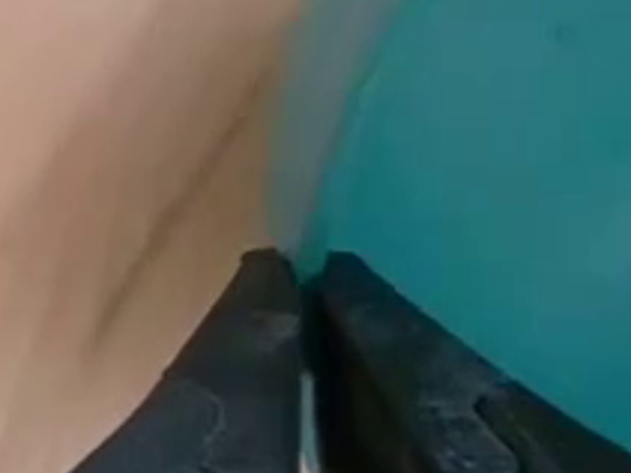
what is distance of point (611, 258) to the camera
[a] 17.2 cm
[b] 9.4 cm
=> a
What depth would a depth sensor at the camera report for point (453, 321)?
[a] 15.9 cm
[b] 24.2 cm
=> a
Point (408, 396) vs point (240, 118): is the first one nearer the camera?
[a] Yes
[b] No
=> a
